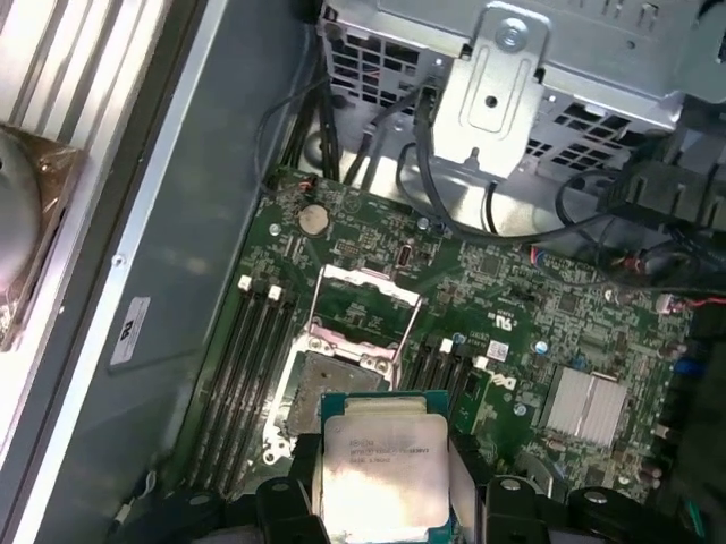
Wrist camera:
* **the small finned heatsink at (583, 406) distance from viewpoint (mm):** 289
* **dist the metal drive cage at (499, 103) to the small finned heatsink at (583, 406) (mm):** 197
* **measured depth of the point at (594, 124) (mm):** 248
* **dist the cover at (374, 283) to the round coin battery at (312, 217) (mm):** 61
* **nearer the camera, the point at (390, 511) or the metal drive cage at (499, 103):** point at (390, 511)
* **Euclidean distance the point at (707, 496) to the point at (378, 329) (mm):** 216
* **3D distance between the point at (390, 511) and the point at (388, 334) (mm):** 156
